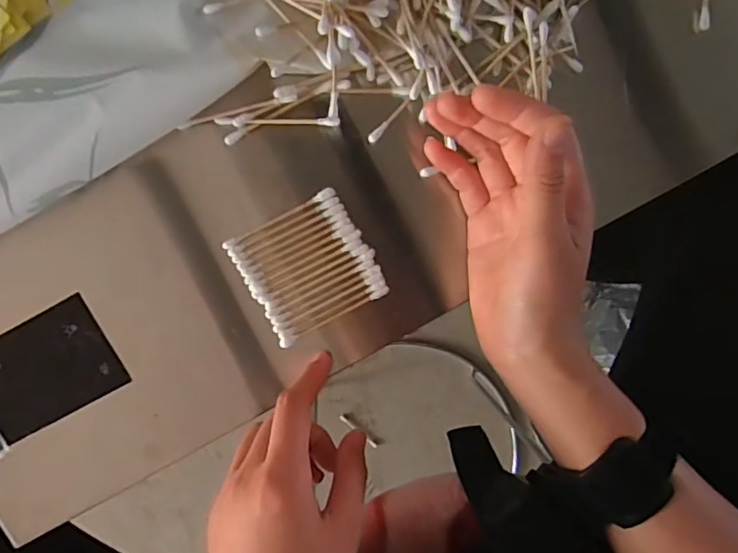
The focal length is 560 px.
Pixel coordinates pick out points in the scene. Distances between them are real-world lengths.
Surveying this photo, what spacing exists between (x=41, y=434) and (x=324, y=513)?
183 mm

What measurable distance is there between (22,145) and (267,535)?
0.790 ft

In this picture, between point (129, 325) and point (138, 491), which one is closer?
point (129, 325)

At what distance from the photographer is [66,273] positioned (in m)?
0.33

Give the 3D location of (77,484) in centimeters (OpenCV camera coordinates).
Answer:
(-17.4, 12.5, 33.2)

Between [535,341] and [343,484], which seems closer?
[535,341]

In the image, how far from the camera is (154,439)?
33.4 cm

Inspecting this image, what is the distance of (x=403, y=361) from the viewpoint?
85.1cm

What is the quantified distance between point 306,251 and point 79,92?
0.15 metres

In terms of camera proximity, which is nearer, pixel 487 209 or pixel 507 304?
pixel 507 304

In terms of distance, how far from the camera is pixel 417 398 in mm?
857

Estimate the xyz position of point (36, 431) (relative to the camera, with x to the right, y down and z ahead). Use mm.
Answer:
(-199, 93, 333)

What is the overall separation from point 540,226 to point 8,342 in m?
0.31

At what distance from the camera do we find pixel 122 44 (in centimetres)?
31.1

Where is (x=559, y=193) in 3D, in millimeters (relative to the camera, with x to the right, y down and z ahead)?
(83, -36, 246)

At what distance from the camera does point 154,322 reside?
34.0cm

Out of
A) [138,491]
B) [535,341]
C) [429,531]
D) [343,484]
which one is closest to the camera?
[535,341]

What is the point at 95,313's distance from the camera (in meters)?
0.33

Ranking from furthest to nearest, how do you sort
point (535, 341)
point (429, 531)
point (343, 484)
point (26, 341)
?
1. point (429, 531)
2. point (26, 341)
3. point (343, 484)
4. point (535, 341)

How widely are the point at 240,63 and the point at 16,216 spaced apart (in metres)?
0.15

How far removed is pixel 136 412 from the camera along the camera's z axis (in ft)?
1.09

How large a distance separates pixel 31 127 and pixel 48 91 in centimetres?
2.1

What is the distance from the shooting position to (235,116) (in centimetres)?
32.3
